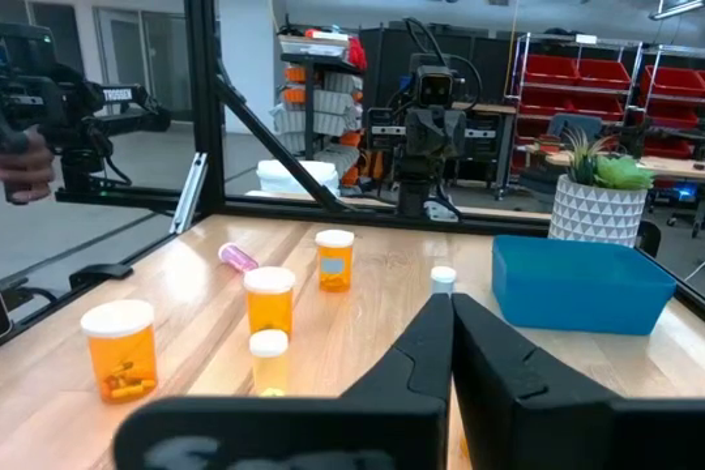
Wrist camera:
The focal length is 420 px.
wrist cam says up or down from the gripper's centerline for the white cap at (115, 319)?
Down
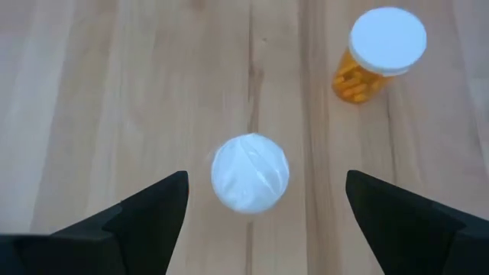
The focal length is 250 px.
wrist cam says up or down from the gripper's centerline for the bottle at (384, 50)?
Up
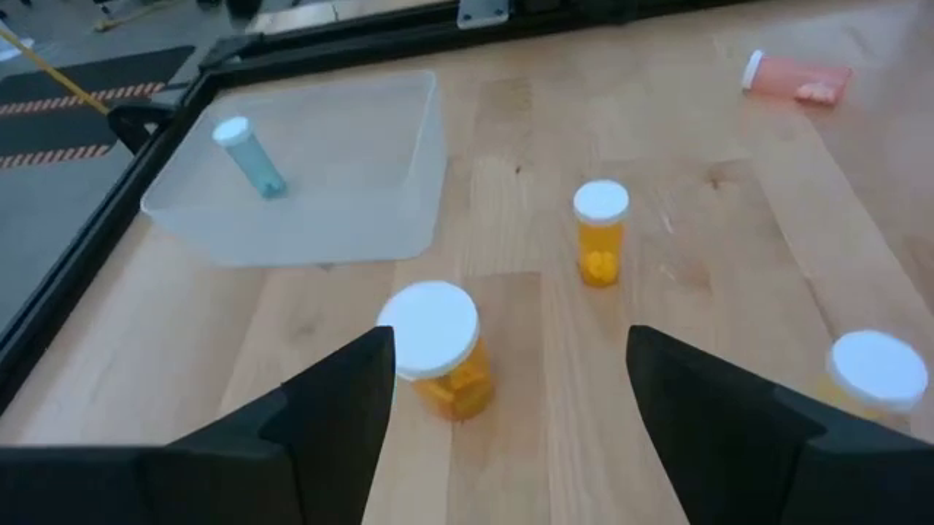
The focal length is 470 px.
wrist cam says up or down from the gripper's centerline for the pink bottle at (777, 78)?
Up
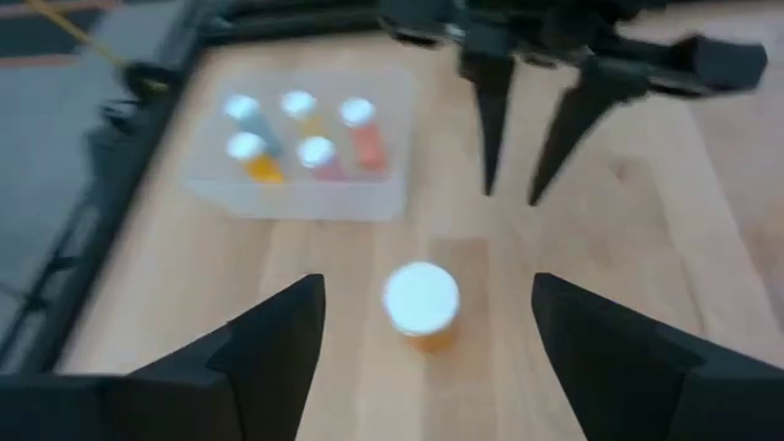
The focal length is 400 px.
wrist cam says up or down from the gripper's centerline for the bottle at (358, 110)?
Up
